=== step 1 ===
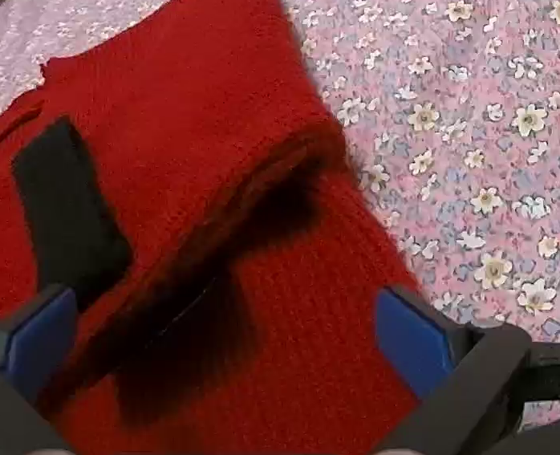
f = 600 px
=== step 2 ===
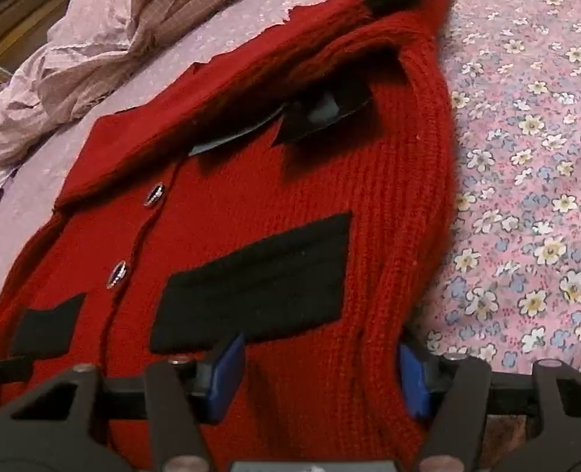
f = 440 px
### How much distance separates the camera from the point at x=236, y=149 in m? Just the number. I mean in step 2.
0.287

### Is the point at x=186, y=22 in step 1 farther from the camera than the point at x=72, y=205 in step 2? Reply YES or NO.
NO

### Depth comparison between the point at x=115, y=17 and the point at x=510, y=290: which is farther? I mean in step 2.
point at x=115, y=17

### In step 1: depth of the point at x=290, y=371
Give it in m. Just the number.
0.178

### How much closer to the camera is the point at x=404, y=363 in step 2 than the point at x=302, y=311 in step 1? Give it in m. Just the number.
0.067

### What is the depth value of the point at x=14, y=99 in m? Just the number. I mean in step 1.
0.411

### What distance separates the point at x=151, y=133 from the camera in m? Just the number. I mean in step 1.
0.247

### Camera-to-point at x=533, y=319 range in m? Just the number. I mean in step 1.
0.159

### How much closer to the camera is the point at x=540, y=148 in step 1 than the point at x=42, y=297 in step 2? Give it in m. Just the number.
0.149

